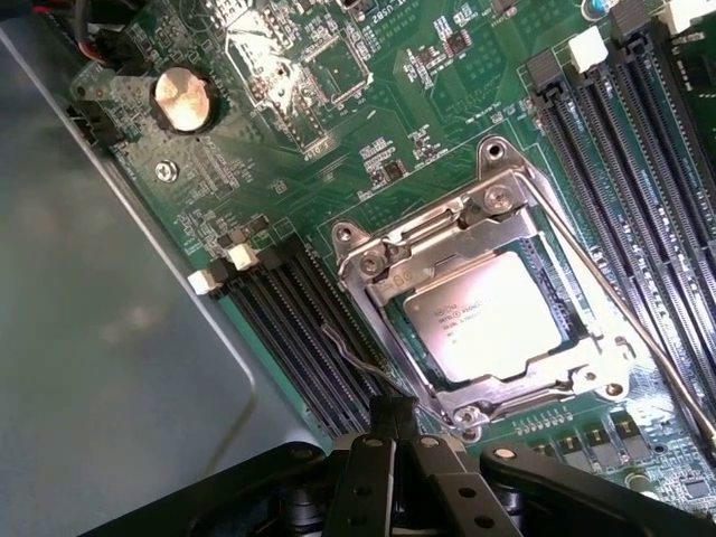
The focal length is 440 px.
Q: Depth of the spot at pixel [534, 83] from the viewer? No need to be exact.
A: 0.11 metres
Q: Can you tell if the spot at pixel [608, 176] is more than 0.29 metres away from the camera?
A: no
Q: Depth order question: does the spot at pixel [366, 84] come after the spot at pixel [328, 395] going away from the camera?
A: no
